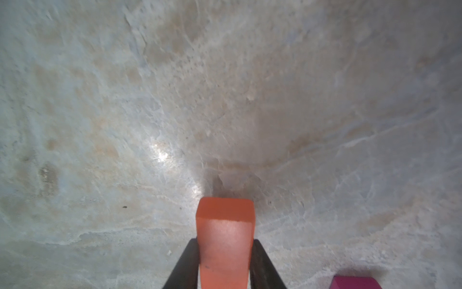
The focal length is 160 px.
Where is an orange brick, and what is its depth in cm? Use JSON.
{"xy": [225, 217], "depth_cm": 8.0}
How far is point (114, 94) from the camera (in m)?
0.085
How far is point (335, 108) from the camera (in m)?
0.080
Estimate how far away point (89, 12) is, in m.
0.072
